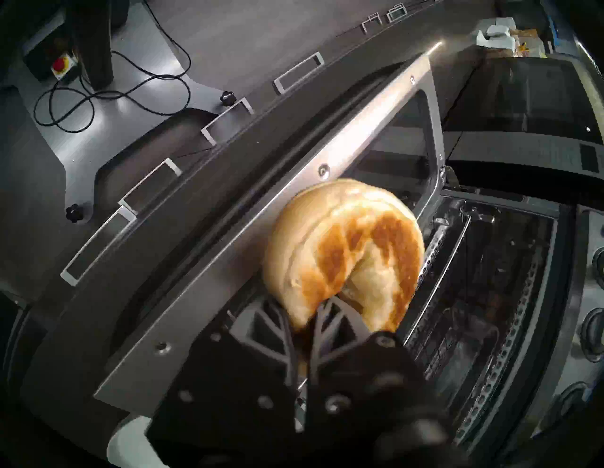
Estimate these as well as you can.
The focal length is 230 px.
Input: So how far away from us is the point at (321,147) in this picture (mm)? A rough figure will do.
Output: 157 millimetres.
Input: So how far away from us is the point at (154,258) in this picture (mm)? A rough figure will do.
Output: 173 millimetres.
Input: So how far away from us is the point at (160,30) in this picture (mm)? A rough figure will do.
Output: 728 millimetres.
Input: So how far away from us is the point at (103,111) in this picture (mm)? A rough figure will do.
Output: 642 millimetres.
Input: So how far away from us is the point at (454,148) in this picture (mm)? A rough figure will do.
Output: 340 millimetres.
